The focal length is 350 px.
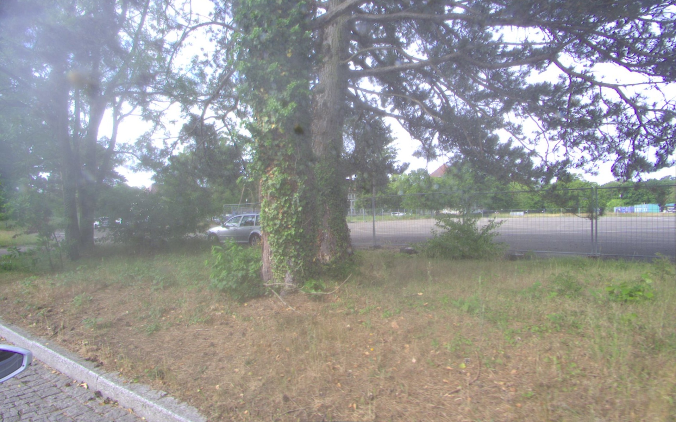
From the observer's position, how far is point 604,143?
733 cm

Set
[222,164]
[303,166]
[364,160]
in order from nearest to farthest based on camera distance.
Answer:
[303,166] → [222,164] → [364,160]

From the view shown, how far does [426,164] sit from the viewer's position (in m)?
13.0

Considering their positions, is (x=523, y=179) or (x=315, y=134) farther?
(x=523, y=179)

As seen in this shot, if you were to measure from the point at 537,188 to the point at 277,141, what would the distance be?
7424 millimetres

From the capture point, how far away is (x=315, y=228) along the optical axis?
491 cm

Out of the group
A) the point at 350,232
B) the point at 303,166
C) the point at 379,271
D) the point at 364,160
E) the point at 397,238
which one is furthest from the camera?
the point at 397,238

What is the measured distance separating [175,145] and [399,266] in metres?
7.67

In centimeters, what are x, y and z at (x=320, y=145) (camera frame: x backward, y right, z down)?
(-720, -36, -145)

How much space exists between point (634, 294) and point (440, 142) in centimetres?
922

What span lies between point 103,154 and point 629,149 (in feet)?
53.2

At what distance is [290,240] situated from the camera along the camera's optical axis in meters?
4.65

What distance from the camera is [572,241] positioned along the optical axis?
1563 centimetres

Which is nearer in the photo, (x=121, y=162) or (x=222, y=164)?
(x=222, y=164)

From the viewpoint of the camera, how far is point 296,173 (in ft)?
15.2

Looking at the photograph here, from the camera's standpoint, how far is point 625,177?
23.5ft

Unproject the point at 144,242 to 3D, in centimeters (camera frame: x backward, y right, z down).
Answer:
(-1169, -654, 80)

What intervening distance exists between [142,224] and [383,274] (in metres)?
8.90

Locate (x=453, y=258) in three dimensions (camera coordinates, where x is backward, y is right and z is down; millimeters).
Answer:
(-9536, 3173, 1090)

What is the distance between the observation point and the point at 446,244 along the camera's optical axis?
997cm

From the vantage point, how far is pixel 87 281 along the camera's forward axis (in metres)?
6.19

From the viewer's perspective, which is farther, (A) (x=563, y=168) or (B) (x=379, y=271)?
(A) (x=563, y=168)

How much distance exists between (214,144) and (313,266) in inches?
299
